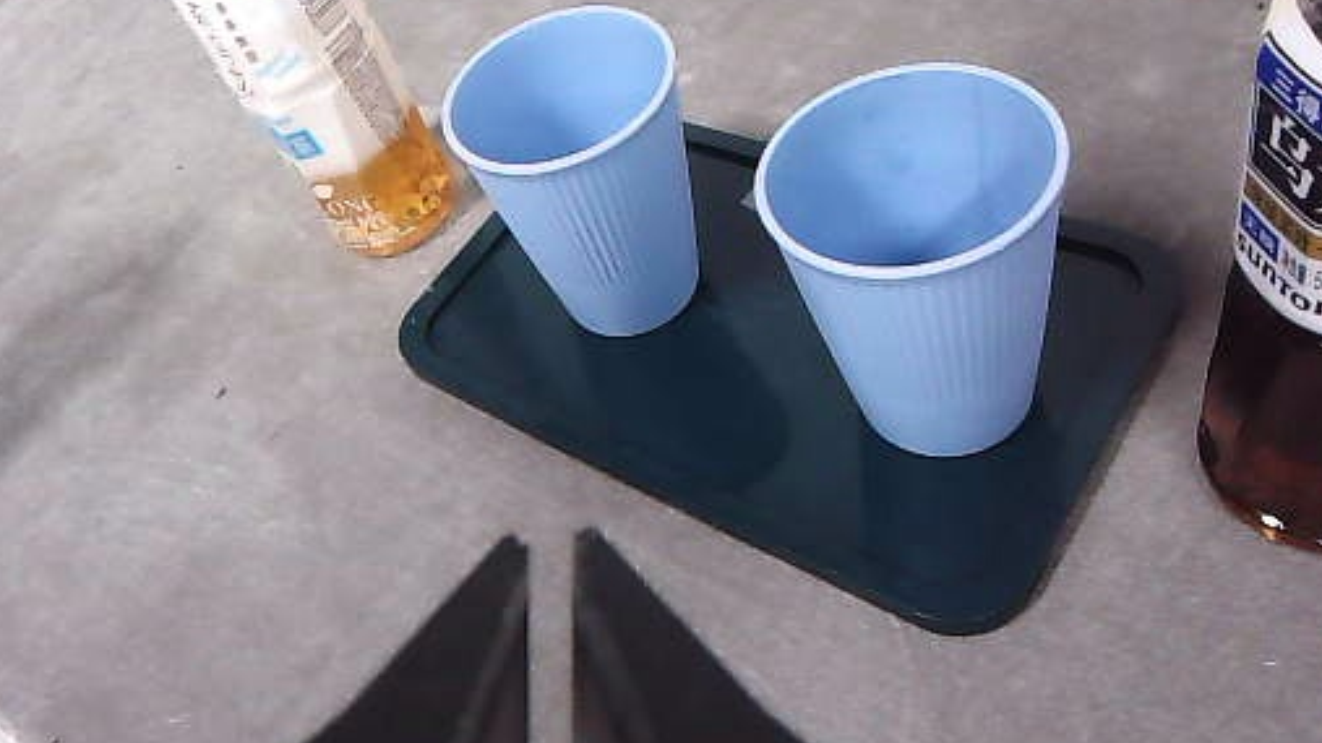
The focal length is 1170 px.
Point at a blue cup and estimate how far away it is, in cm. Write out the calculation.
Position in the image: (561, 113)
Opposite edges: (550, 13), (587, 329)
Apparent size = sqrt((587 - 550)**2 + (329 - 13)**2) = 318 px
Actual size ~ 12.0 cm
Distance from the camera = focal length * actual size / apparent size = 1170 * 12.0 / 318 = 44.2 cm
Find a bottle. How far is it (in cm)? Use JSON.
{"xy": [1281, 400], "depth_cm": 29.7}
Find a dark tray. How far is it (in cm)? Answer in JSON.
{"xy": [723, 413], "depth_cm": 42.1}
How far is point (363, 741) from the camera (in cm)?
8.1
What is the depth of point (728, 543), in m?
0.39
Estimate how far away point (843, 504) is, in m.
0.38
